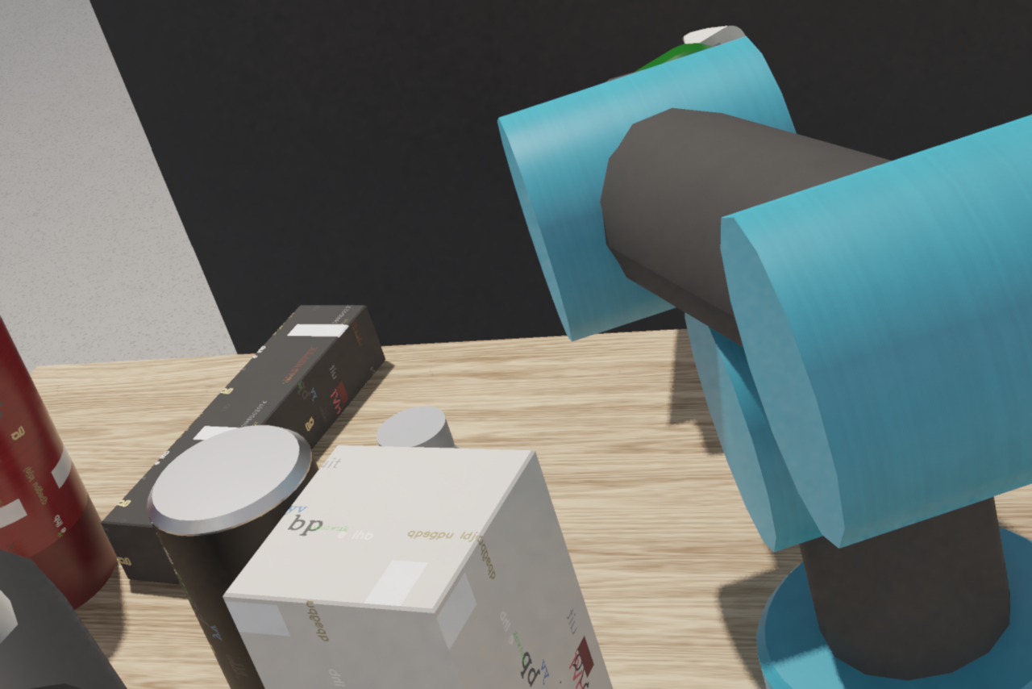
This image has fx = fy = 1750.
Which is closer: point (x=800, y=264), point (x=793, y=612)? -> Looks like point (x=800, y=264).
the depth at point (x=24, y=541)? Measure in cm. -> Maybe 86cm.
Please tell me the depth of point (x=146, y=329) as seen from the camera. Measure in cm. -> The depth is 283cm.
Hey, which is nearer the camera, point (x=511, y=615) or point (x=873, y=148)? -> Point (x=511, y=615).
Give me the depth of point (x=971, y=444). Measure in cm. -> The camera is 43cm from point (x=971, y=444).
